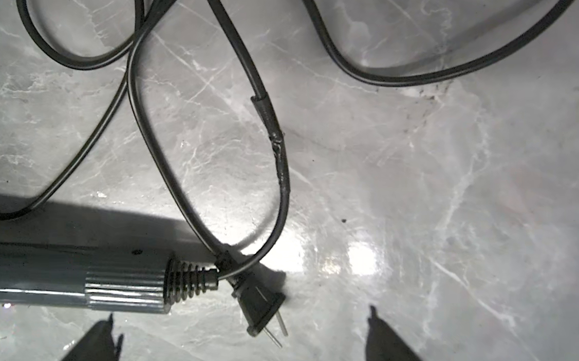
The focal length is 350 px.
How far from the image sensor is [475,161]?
20.3 cm

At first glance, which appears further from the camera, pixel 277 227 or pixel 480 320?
pixel 480 320

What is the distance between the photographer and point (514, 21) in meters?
0.184

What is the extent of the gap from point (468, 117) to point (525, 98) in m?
0.027

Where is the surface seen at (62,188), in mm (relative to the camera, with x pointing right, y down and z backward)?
(-147, 5, -204)

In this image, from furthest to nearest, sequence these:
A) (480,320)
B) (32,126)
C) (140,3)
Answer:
1. (480,320)
2. (32,126)
3. (140,3)

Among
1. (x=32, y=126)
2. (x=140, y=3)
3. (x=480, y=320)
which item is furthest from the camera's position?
(x=480, y=320)

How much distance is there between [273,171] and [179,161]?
2.21 inches

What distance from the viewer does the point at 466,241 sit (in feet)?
0.709

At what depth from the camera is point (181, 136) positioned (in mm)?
196

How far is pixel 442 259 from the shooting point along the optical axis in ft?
0.718

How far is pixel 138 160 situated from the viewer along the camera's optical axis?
199mm

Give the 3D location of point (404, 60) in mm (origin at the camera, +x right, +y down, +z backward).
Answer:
(58, -59, -188)

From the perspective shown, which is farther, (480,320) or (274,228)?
(480,320)

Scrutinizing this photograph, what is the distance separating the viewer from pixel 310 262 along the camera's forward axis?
219 millimetres

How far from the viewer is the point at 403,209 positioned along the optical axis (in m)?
0.210

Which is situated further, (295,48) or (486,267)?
(486,267)

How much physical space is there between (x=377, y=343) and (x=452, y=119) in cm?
13.6

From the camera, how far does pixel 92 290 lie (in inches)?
7.22

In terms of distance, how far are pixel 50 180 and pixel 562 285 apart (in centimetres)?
30.5

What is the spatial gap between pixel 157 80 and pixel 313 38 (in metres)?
0.090

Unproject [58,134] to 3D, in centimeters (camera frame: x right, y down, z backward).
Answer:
(-14.5, -2.7, -19.4)

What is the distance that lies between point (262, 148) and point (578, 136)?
0.519 ft
